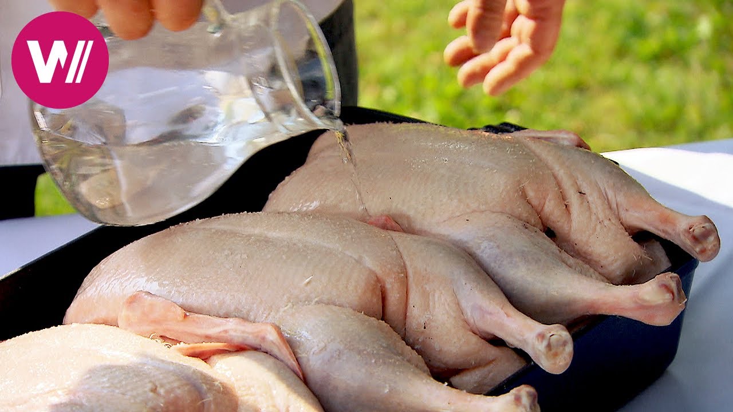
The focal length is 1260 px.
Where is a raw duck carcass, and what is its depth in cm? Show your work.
Pixel: (335, 279)
Opposite edges: (109, 257), (567, 331)
Apparent size = √((567 − 109)² + (331 − 257)²) = 464 px
Physical size ≈ 36.0 cm
Depth = focal length × physical size ÷ apparent size = 1260 × 36.0 ÷ 464 = 97.8 cm
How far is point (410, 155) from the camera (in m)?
1.117
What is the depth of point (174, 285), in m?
0.960
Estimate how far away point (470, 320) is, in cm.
96.6
